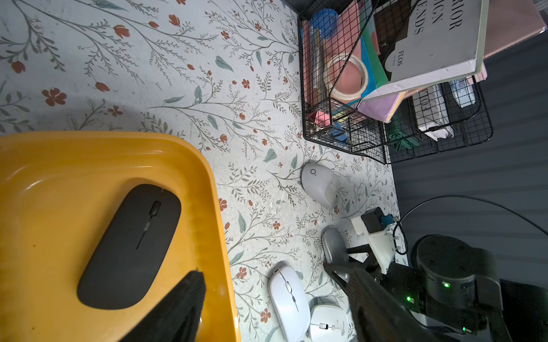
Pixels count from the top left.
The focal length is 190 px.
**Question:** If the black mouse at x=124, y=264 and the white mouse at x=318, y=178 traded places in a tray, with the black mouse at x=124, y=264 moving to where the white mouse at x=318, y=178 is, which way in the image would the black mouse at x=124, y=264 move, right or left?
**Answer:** right

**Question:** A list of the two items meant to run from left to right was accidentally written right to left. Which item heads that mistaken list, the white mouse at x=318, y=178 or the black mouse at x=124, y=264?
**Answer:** the white mouse

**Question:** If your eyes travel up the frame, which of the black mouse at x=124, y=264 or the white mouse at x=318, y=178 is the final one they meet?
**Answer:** the white mouse

